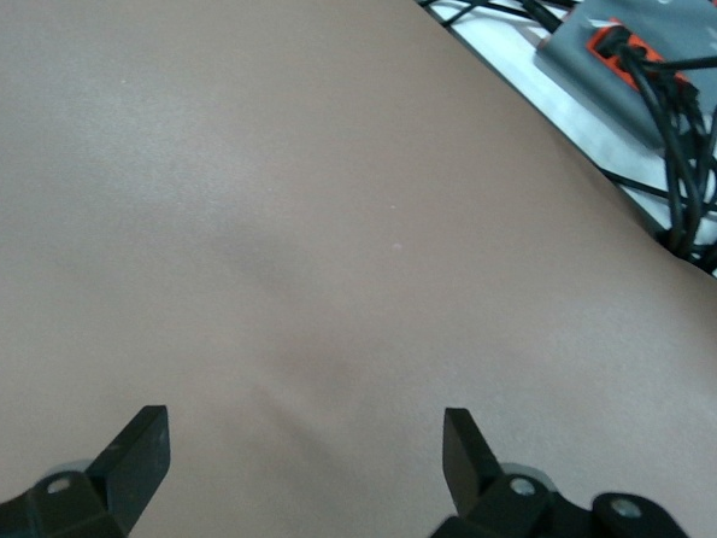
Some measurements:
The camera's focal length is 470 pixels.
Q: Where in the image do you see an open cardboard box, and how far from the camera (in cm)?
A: open cardboard box not visible
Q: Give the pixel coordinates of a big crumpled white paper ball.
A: not in view
Q: Distance the end effector must still advance to draw level with the grey box?
A: 9.3 cm
